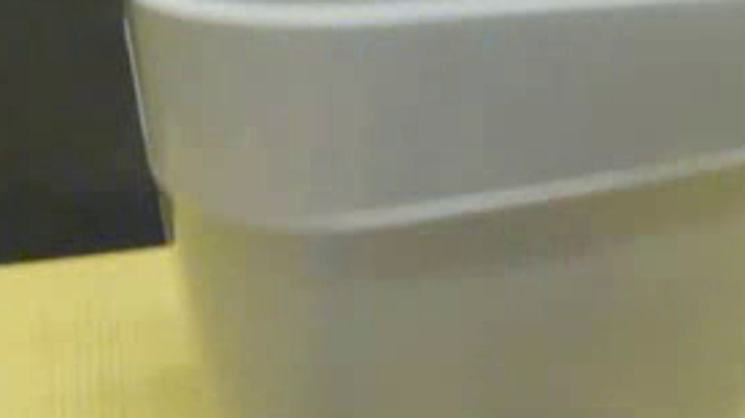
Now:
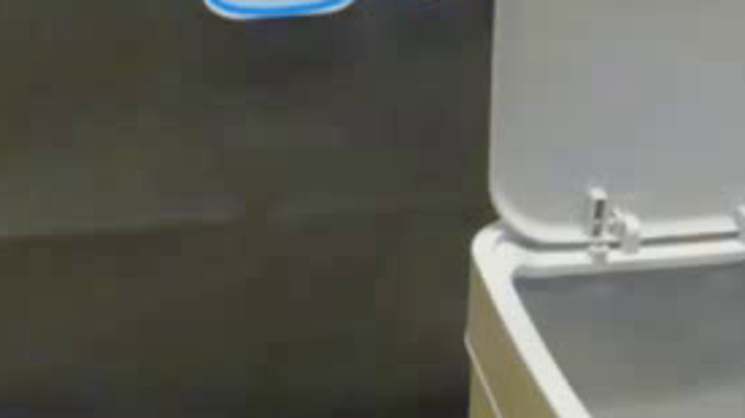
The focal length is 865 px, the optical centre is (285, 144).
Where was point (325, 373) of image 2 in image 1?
[67, 171]
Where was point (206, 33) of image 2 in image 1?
out of view
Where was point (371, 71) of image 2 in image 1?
out of view
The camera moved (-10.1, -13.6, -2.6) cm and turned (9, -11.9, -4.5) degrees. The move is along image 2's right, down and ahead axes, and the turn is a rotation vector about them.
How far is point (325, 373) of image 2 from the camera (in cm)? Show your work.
Same point in image 1: (67, 171)
Lens distortion: too large to triangulate
Depth by eye: about 100.9 cm
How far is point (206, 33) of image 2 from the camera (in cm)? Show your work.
Same point in image 1: out of view, so can't triangulate
Depth by eye: about 90.9 cm
